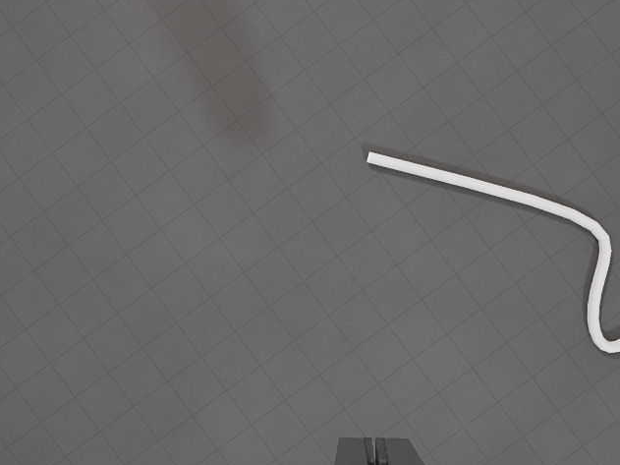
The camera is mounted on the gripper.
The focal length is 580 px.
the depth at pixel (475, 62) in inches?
9.6 in
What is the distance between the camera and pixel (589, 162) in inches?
9.5 in
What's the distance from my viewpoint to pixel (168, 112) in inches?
10.0 in
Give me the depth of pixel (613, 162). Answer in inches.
9.5 in
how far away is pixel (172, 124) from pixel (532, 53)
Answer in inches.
6.3 in
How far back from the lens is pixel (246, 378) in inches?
9.9 in
